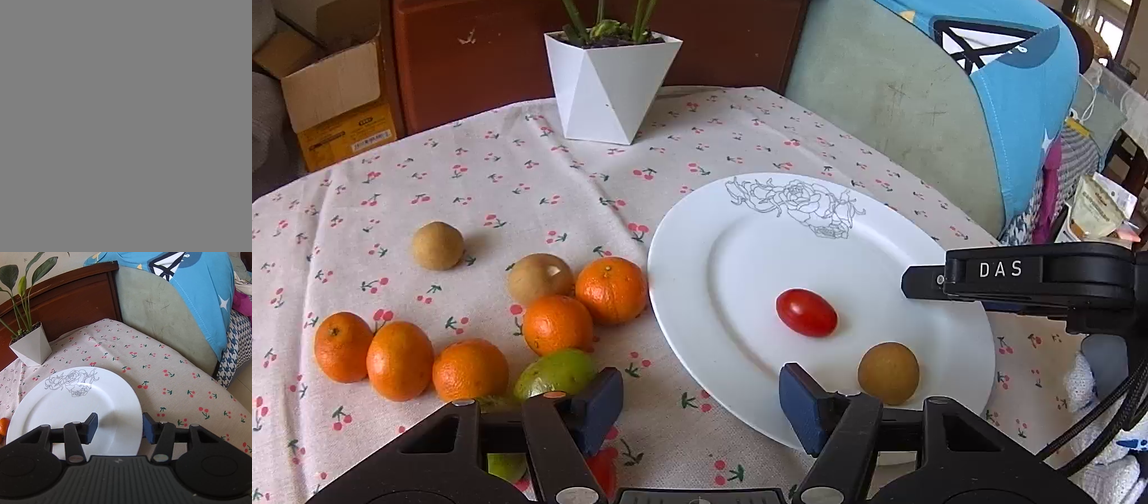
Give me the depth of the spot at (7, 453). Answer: In camera coordinates, the spot at (7, 453) has a depth of 1.7 inches.
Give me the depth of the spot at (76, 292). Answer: In camera coordinates, the spot at (76, 292) has a depth of 12.6 inches.
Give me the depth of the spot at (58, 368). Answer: In camera coordinates, the spot at (58, 368) has a depth of 10.7 inches.
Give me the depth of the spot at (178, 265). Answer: In camera coordinates, the spot at (178, 265) has a depth of 6.6 inches.
